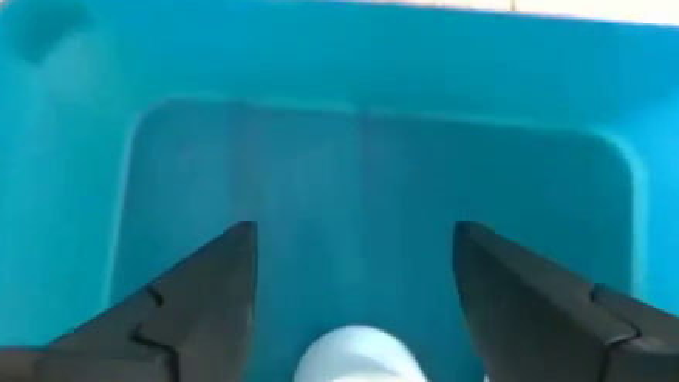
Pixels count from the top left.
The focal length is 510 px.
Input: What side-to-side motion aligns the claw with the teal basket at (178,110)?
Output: left by 2.3in
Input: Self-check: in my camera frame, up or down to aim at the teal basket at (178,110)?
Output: up
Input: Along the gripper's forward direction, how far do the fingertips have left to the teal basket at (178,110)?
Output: 2.8in
